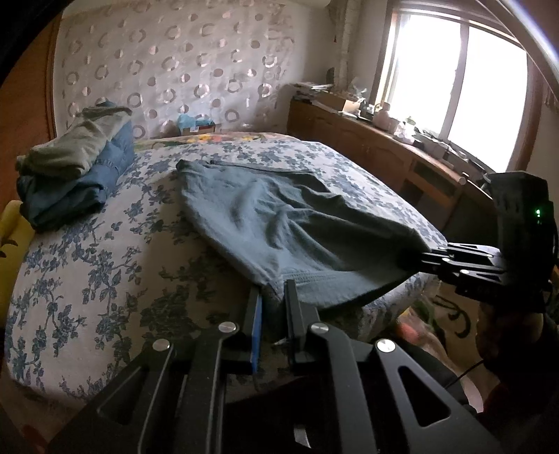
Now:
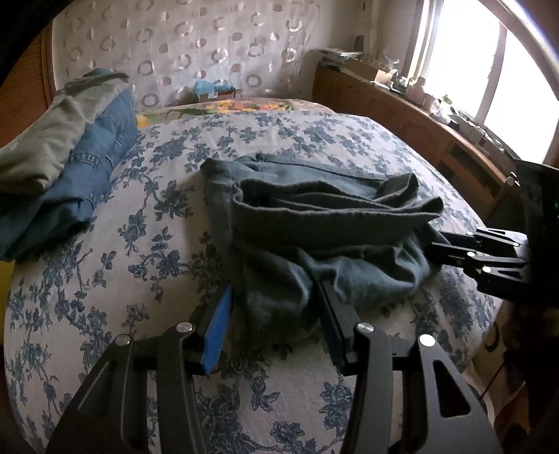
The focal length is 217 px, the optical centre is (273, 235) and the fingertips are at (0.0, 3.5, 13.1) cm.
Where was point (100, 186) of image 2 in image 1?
[111, 185]
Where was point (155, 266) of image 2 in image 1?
[147, 228]
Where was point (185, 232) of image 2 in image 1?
[167, 210]
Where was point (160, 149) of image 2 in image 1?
[152, 167]
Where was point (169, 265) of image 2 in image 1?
[157, 226]
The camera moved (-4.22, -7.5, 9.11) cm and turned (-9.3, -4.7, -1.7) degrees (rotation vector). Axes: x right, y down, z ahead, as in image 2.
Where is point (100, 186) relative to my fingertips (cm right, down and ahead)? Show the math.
Match in image 1: (111, 185)
Lens distortion: too large to triangulate
Depth by eye ≈ 17.1 cm
Right of the camera ≈ -18.3 cm
Down from the camera ≈ -5.2 cm
Offset = (right, down, depth) − fingertips = (-18.3, -5.2, 17.1) − (0.0, 3.5, 13.1) = (-18.3, -8.7, 4.0) cm
Between the fingers? no
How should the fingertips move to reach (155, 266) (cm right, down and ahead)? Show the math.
Match in image 1: (147, 228)
Lens distortion: too large to triangulate
Depth by eye ≈ 14.6 cm
Right of the camera ≈ -9.0 cm
Down from the camera ≈ 2.4 cm
Offset = (right, down, depth) − fingertips = (-9.0, 2.4, 14.6) − (0.0, 3.5, 13.1) = (-9.0, -1.1, 1.5) cm
Between the fingers? no
